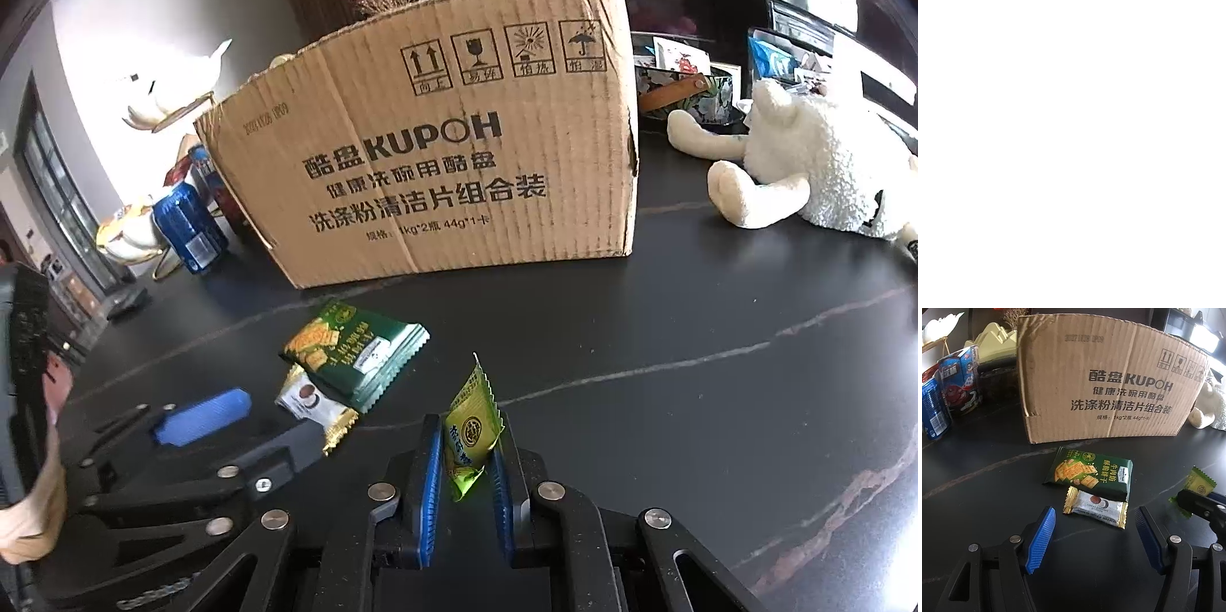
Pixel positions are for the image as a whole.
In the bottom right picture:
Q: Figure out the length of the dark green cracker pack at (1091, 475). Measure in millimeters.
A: 84 millimeters.
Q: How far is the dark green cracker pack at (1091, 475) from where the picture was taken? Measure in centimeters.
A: 15.2 centimeters.
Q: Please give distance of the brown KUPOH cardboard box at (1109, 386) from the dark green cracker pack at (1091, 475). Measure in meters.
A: 0.093 meters.
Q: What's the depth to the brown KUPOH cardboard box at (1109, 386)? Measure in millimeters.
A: 143 millimeters.
